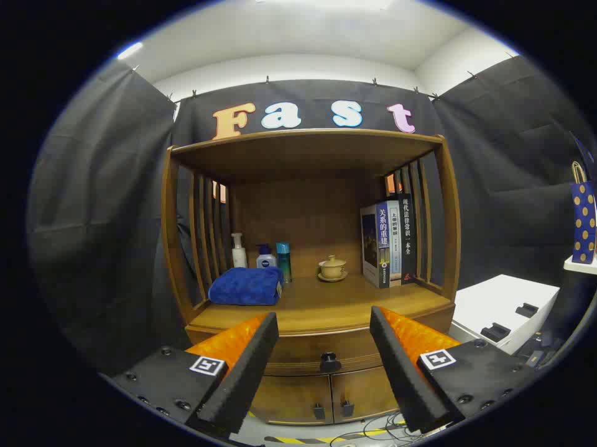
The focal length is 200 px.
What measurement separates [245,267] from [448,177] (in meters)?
0.62

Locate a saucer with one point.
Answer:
(333, 280)

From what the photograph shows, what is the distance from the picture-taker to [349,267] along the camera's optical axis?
65.8cm

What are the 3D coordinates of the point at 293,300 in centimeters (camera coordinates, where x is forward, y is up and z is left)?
(45.5, -20.9, 1.5)

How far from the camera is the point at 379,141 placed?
0.37 m

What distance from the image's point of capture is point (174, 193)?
35.2 cm

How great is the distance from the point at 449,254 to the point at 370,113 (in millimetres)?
1340

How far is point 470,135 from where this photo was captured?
0.99 m

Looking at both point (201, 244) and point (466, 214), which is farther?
point (466, 214)

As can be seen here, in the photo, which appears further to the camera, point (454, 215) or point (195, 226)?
point (195, 226)

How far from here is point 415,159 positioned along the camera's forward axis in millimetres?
460

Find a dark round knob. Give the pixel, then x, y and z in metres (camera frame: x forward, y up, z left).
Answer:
[329,360], at (0.285, -0.284, -0.048)

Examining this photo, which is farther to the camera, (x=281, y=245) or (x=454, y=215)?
(x=281, y=245)

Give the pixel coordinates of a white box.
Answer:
(505, 307)

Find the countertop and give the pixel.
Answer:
[328, 307]

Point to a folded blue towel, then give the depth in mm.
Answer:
[245, 286], 442 mm

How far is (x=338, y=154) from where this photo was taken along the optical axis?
454 mm

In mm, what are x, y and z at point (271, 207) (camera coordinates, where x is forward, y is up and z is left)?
(683, 64, 92)

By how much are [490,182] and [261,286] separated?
1516 mm

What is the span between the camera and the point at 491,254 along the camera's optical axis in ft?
2.76

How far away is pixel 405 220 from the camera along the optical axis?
472 mm

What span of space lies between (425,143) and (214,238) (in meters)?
0.59
